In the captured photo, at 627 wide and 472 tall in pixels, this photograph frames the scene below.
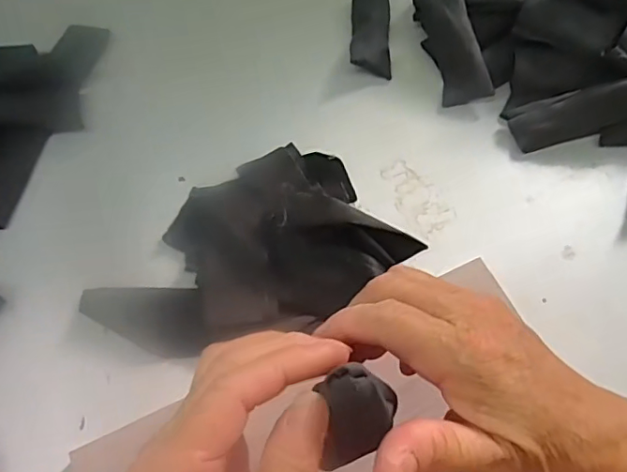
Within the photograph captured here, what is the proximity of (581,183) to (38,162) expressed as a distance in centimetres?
45.9

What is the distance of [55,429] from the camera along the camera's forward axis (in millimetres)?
384

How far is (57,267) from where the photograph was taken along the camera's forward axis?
1.427ft

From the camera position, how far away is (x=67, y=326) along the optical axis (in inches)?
16.47

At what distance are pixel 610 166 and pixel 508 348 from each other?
334 millimetres

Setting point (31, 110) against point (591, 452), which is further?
point (31, 110)

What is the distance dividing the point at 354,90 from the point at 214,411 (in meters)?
0.378

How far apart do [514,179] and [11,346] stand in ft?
1.347

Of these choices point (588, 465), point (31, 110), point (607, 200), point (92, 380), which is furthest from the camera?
point (31, 110)

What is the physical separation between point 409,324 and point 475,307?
0.029 m

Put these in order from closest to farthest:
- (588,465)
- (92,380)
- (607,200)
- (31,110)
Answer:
(588,465)
(92,380)
(607,200)
(31,110)

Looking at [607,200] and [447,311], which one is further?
[607,200]

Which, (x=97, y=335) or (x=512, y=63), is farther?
(x=512, y=63)

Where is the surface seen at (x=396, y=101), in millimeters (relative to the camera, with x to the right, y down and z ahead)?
(76, -122, 498)

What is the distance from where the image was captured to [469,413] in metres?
0.195

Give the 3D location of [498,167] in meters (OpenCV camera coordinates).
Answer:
(0.157, -0.058, 0.460)

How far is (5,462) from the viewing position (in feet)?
1.227

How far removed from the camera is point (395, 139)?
482 millimetres

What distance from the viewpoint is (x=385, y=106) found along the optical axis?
0.496 m

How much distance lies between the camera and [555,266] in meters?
0.422

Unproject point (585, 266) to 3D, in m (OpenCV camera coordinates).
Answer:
(0.213, 0.023, 0.420)

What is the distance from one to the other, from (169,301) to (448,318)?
0.860 ft

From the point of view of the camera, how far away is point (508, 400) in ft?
0.626
